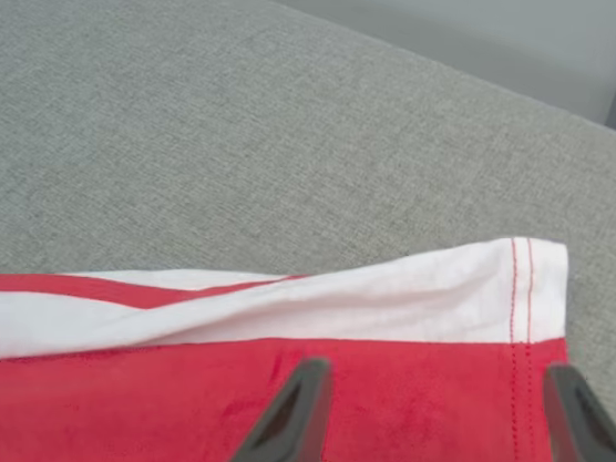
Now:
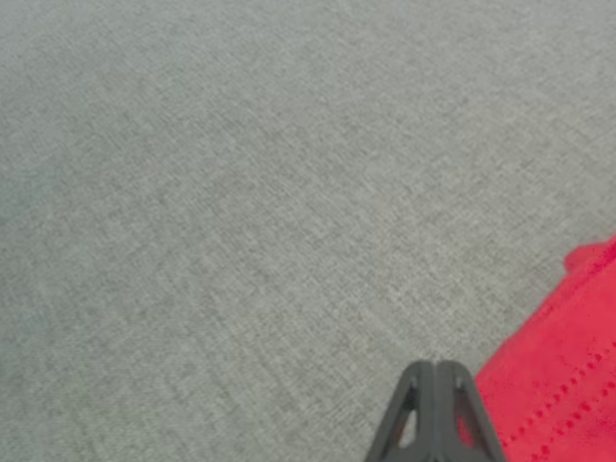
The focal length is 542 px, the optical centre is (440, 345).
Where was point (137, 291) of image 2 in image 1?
out of view
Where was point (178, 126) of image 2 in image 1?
out of view
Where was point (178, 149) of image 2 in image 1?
out of view
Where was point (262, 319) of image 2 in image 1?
out of view
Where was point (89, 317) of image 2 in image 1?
out of view
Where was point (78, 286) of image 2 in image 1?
out of view
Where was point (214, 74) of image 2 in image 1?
out of view
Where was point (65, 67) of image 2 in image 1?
out of view
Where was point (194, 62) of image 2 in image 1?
out of view
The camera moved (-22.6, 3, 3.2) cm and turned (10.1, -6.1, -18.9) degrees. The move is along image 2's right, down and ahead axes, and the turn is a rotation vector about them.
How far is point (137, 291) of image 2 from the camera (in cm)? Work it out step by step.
Match in image 1: out of view, so can't triangulate
Depth: about 15.8 cm
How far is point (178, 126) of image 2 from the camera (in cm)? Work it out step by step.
Match in image 1: out of view, so can't triangulate
Depth: about 19.5 cm
